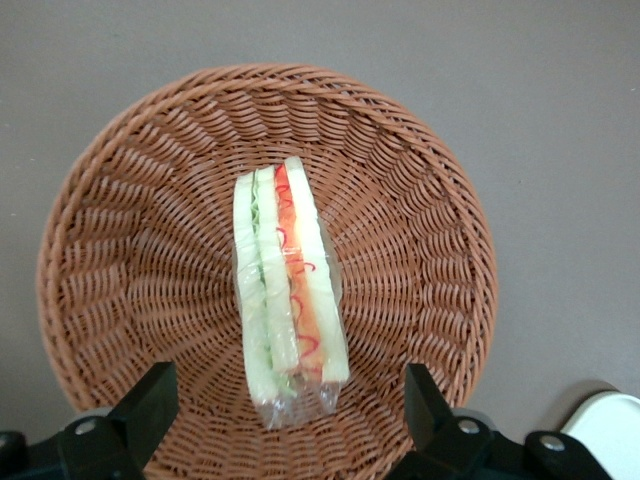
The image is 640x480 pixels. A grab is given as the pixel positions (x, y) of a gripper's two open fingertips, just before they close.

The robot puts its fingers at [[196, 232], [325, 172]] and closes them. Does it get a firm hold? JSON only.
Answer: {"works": false, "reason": "off_balance"}

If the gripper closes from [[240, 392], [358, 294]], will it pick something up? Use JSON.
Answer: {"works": true}

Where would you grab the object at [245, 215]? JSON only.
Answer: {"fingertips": [[214, 341], [371, 283]]}

